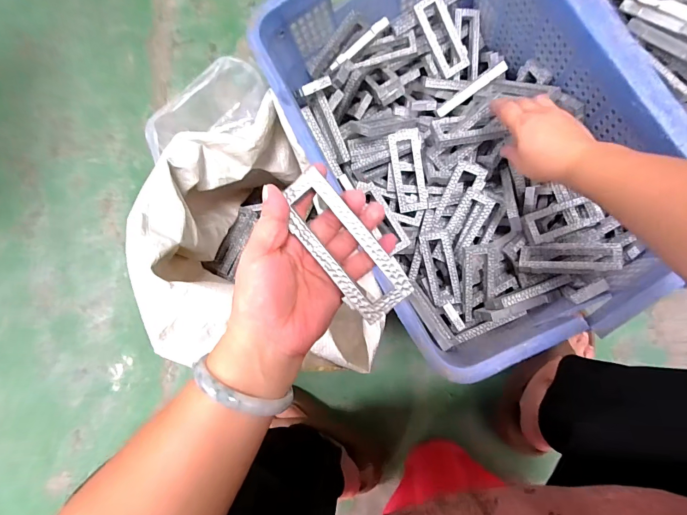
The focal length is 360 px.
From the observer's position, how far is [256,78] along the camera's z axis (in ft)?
1.73

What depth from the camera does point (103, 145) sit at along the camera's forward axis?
829 millimetres

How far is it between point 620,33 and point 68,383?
1.11 meters

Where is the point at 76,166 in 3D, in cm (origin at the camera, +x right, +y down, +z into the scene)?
(-60.2, -20.5, 83.9)

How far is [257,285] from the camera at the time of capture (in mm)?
227

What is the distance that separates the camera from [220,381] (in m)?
0.22

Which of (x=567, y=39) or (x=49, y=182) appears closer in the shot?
(x=567, y=39)

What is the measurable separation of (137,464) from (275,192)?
18.5 centimetres

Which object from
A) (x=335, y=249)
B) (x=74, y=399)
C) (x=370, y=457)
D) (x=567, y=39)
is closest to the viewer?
(x=335, y=249)

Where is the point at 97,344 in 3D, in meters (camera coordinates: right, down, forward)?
(-0.535, 0.190, 0.796)

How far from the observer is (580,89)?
1.487 ft

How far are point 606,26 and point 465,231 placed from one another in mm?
269

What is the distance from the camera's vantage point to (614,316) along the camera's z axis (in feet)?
1.17

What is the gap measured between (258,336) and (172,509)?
0.10 metres

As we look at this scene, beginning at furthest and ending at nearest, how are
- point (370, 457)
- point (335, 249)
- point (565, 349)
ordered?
point (370, 457), point (565, 349), point (335, 249)

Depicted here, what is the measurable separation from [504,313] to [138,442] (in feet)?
1.38

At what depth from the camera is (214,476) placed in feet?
0.70

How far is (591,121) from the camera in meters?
0.46

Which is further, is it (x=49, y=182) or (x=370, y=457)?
(x=49, y=182)

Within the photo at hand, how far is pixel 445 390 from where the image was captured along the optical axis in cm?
64.8

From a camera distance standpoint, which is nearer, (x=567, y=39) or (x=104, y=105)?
(x=567, y=39)

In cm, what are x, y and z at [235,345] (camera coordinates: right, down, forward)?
(-6.8, 5.6, 23.1)

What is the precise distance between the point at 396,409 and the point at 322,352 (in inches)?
13.56
